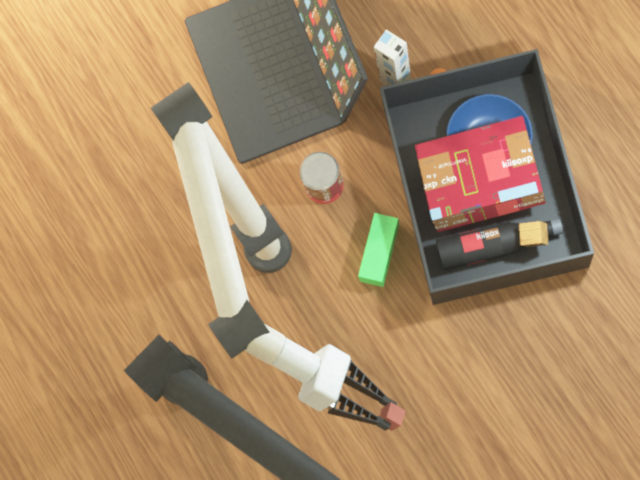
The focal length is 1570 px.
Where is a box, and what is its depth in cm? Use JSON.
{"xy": [479, 174], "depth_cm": 285.2}
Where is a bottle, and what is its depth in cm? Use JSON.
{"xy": [485, 243], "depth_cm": 287.9}
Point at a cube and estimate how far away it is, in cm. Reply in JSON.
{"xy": [533, 234], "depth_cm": 284.4}
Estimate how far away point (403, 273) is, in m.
2.945
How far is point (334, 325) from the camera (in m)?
2.935
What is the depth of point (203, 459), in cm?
290.1
